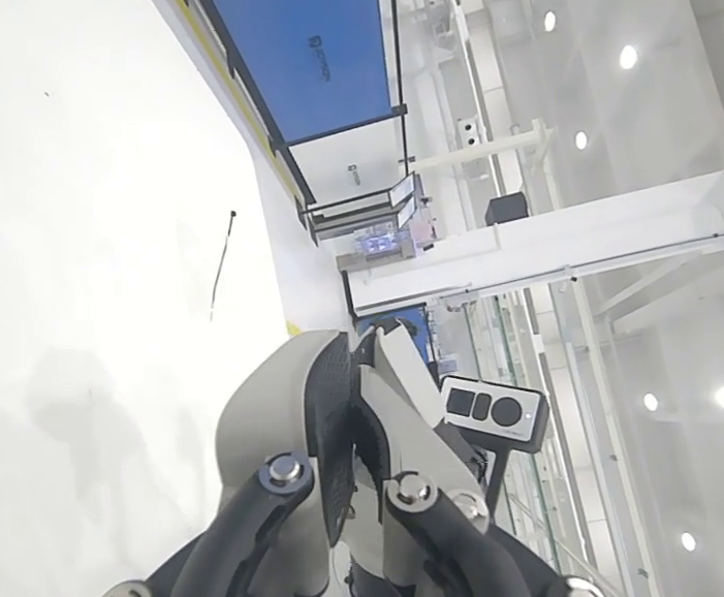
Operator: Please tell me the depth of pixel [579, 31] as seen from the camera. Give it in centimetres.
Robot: 405.5 centimetres
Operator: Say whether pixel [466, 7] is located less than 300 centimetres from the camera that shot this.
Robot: no
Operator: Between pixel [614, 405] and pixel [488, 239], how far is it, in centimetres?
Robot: 218.8 centimetres
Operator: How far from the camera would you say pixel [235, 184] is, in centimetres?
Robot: 59.1 centimetres
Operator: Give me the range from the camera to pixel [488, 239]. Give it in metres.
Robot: 3.295 metres
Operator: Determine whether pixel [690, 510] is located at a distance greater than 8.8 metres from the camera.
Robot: no
